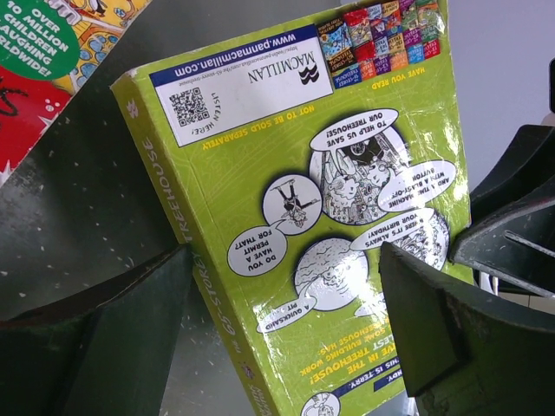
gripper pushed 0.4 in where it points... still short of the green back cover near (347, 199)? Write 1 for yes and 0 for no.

1

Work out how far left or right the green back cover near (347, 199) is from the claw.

It comes to 1.1 in right.

